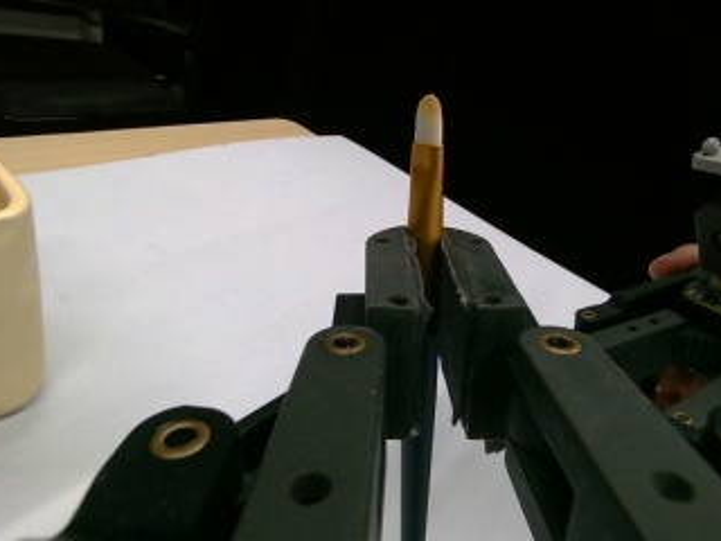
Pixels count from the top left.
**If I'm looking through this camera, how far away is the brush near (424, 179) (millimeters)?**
About 99 mm

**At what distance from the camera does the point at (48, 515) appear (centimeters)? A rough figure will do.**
About 21 cm

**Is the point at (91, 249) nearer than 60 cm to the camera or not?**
Yes

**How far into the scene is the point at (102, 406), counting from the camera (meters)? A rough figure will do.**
About 0.25 m

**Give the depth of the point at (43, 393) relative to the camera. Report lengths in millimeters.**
About 249 mm

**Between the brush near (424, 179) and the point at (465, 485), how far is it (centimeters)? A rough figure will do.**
About 23 cm

